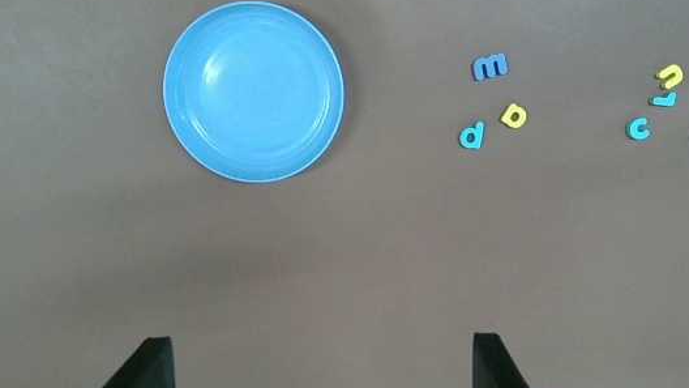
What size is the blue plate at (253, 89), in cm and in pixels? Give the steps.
Actual size ≈ 19.8 cm
Edges: (253, 1), (253, 182)
Size in the image = 182 − 1 = 181 px
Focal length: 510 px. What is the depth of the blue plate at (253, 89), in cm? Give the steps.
Depth = focal length × actual size ÷ size in the image = 510 × 19.8 ÷ 181 = 55.8 cm
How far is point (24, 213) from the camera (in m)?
0.595
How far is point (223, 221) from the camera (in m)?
0.601
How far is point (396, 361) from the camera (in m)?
0.639
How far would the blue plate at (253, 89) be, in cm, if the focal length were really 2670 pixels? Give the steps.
Depth = focal length × actual size ÷ size in the image = 2670 × 19.8 ÷ 181 = 292.1 cm
